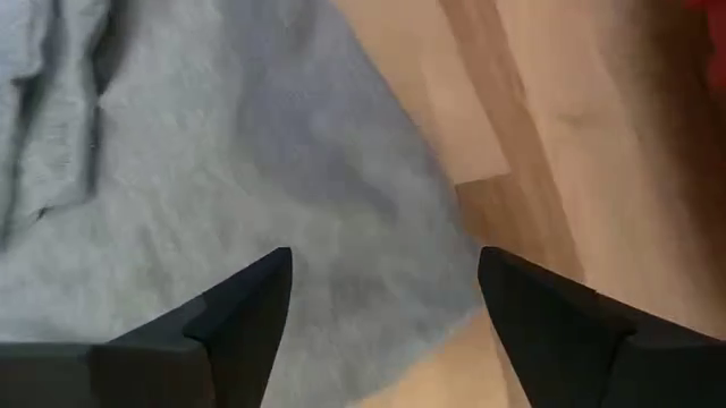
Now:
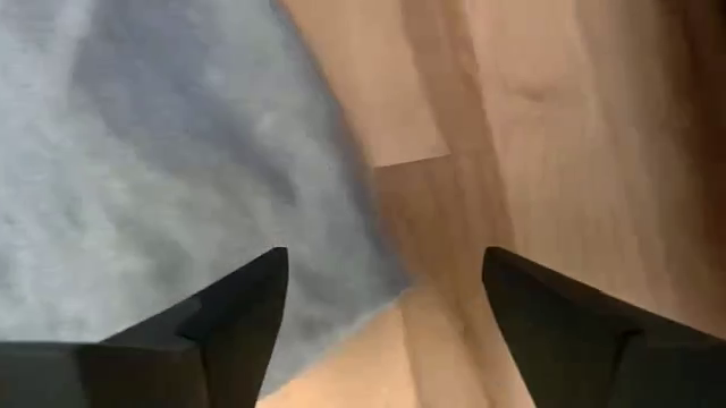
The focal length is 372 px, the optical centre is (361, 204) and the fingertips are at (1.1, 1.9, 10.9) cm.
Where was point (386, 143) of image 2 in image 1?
[461, 164]
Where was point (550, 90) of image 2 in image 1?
[586, 114]
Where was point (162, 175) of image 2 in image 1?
[291, 203]
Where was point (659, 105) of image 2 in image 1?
[666, 122]
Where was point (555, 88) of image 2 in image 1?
[590, 113]
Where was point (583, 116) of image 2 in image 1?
[617, 135]
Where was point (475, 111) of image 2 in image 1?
[530, 133]
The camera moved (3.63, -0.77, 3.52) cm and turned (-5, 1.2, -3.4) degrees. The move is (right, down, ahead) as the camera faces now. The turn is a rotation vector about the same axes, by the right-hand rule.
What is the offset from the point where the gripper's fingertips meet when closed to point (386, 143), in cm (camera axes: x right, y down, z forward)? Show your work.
Match in image 1: (461, 164)
Lens distortion: small
Without the rotation = (461, 164) rotated by (5, -1.2, 3.4) degrees = (457, 137)
Shift in x = 457 - 386 = 71 px
Pixels from centre = 457 - 361 = 96 px
Depth = (focal length × move right - pixels from centre × move ahead) / shift = (372 × 3.63 - 96 × 3.52) / 71 = (1350.36 - 337.92) / 71 = 1012.44 / 71 = 14.3 cm
Right of the camera = (x - centre x) × depth / focal length = (386 - 361) × 14.3 / 372 = 1.0 cm
Down from the camera = (y - centre y) × depth / focal length = (143 - 204) × 14.3 / 372 = -2.3 cm
Offset = (right, down, depth) - fingertips = (1.0, -2.3, 14.3) - (1.1, 1.9, 10.9) = (-0.1, -4.2, 3.4) cm
Between the fingers? no
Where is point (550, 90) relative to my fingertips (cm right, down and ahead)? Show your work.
Match in image 1: (586, 114)
Lens distortion: small
Without the rotation = (586, 114) rotated by (5, -1.2, 3.4) degrees = (587, 94)
Shift in x = 587 - 550 = 37 px
Pixels from centre = 587 - 361 = 226 px
Depth = (focal length × move right - pixels from centre × move ahead) / shift = (372 × 3.63 - 226 × 3.52) / 37 = (1350.36 - 795.52) / 37 = 554.84 / 37 = 15.0 cm
Right of the camera = (x - centre x) × depth / focal length = (550 - 361) × 15.0 / 372 = 7.6 cm
Down from the camera = (y - centre y) × depth / focal length = (90 - 204) × 15.0 / 372 = -4.6 cm
Offset = (right, down, depth) - fingertips = (7.6, -4.6, 15.0) - (1.1, 1.9, 10.9) = (6.5, -6.5, 4.1) cm
Between the fingers? no
